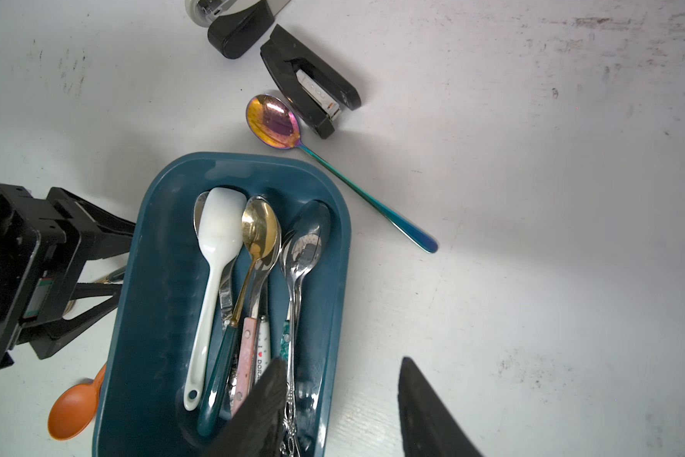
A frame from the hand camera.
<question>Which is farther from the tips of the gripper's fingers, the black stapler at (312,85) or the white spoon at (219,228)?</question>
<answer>The black stapler</answer>
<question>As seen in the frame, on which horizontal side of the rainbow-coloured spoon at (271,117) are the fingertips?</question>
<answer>Right</answer>
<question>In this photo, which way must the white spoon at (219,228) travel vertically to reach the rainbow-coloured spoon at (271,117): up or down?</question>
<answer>Up</answer>
